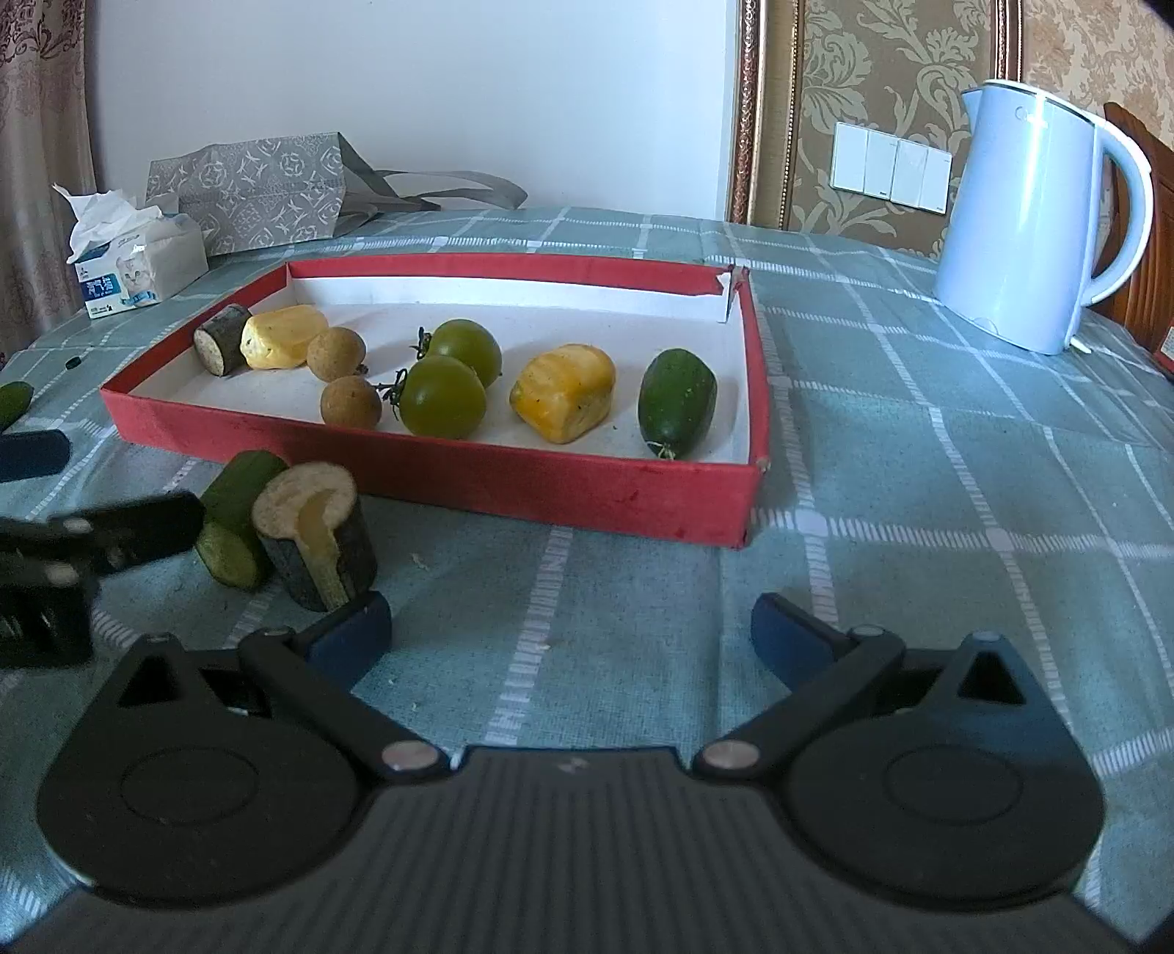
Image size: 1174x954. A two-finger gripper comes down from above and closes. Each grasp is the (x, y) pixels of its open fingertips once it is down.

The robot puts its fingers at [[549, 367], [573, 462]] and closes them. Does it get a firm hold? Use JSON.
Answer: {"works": true}

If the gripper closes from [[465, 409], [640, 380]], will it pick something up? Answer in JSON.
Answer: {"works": false, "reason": "blocked"}

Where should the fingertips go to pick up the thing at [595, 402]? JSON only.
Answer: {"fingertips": [[500, 386], [608, 440]]}

